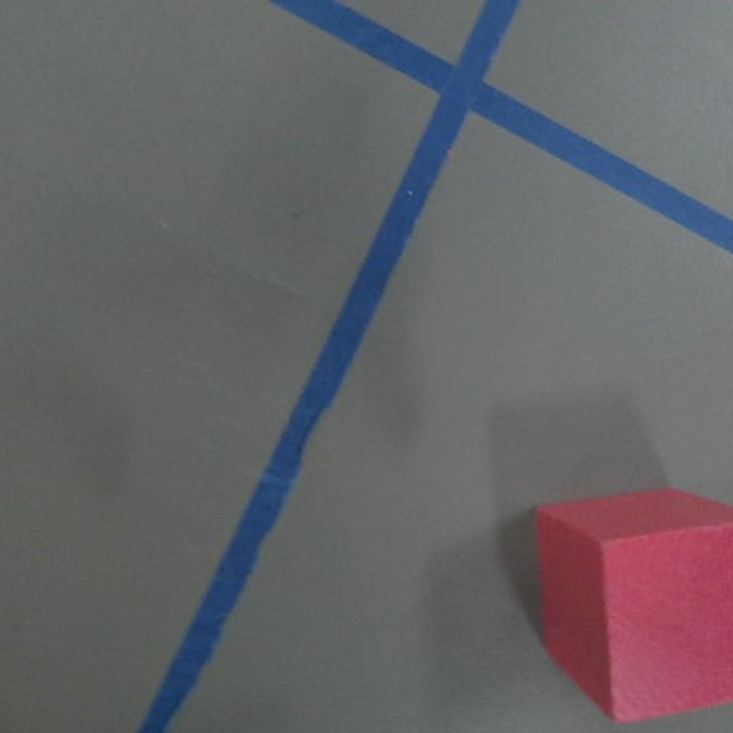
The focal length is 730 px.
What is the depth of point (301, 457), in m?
0.223
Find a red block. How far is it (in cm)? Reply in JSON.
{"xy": [654, 576], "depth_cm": 19.2}
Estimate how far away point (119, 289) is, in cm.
21.3
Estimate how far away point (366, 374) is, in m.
0.226
